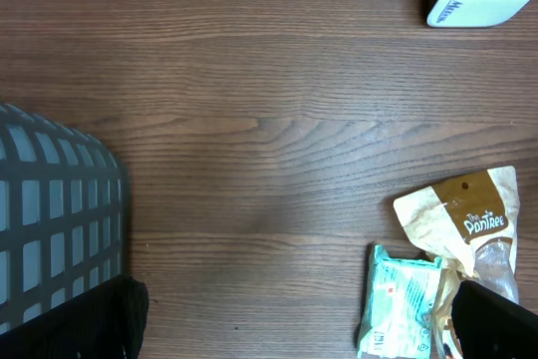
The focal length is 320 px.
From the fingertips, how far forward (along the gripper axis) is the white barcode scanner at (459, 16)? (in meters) around 0.291 meters
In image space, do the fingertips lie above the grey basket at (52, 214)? no
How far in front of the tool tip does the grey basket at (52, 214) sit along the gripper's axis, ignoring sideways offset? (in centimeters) around 9.7 centimeters
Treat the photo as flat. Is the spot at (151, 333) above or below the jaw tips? below
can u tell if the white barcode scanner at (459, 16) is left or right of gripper right
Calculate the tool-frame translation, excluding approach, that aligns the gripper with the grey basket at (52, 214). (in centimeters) left: 15.0 centimeters and down: 3.4 centimeters
